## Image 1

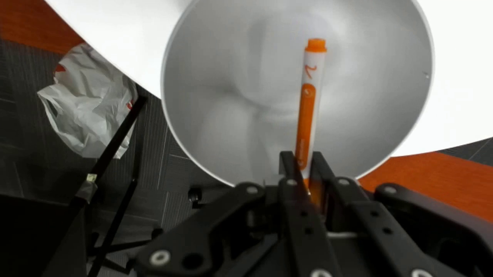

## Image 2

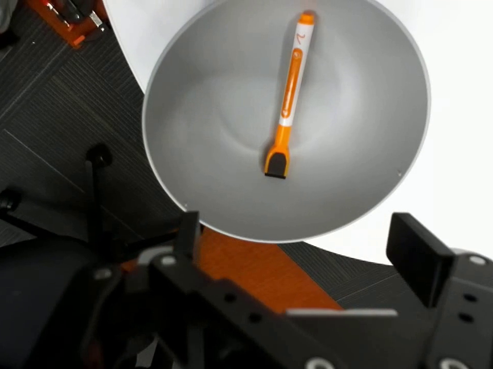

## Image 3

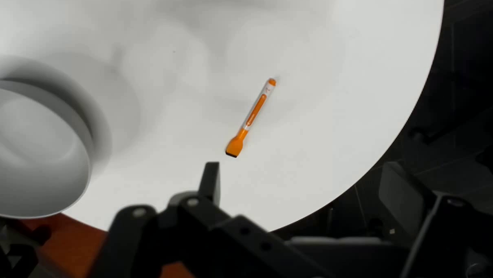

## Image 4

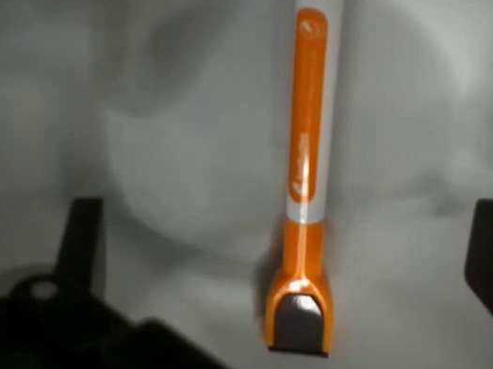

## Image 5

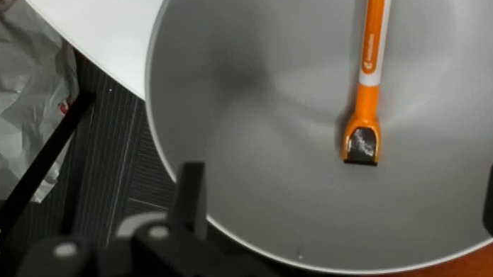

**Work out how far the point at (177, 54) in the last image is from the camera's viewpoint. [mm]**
199 mm

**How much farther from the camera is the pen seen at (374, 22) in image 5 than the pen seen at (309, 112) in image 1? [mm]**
83 mm

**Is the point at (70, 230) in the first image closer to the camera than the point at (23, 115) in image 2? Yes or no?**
yes

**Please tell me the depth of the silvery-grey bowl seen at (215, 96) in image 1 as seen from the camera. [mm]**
231 mm

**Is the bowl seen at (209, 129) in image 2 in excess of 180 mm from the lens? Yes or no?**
yes

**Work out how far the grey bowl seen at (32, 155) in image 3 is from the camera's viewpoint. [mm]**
390 mm

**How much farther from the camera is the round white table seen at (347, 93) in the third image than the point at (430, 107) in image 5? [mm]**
139 mm

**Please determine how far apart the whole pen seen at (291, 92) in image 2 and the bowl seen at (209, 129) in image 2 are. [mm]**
67 mm

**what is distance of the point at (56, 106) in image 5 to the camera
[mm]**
1029 mm

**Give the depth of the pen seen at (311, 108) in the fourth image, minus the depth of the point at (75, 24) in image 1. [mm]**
-47 mm

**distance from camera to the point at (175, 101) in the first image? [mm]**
187 mm

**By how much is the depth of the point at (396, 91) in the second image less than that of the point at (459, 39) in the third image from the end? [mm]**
942 mm

